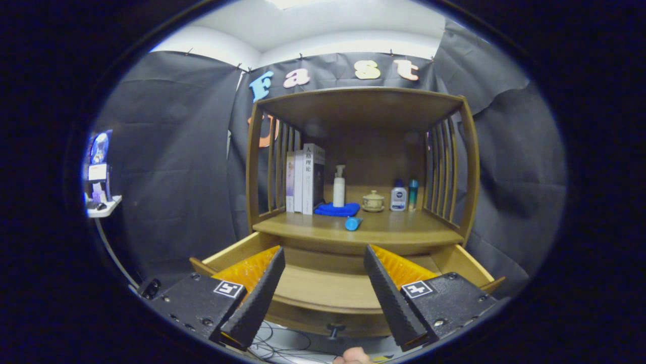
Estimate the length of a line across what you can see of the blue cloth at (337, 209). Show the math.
Actual span ≈ 15.0 cm
Edge pixels: (316, 209), (359, 209)
Apparent span = 359 - 316 = 43 px
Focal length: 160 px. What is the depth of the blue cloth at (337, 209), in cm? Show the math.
Distance = focal length · actual span / apparent span = 160 · 15.0 / 43 = 55.8 cm
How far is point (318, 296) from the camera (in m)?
0.257
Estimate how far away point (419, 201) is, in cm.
59.5
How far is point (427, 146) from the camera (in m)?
0.542
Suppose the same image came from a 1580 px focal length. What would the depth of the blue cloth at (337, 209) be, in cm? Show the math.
Distance = focal length · actual span / apparent span = 1580 · 15.0 / 43 = 551.2 cm
